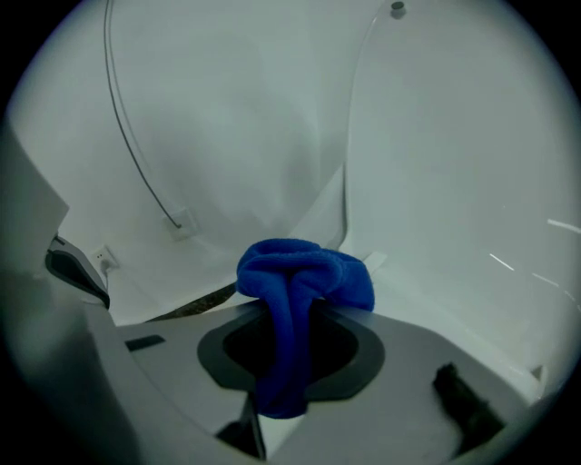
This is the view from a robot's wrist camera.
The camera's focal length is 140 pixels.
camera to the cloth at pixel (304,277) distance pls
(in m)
Approx. 0.094 m.
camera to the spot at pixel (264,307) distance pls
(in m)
Approx. 0.084 m.
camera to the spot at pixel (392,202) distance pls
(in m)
Approx. 0.106 m.
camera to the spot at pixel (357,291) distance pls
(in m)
Approx. 0.097 m.
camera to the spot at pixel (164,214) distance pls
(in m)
Approx. 0.329 m.
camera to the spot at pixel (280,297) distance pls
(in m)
Approx. 0.087 m.
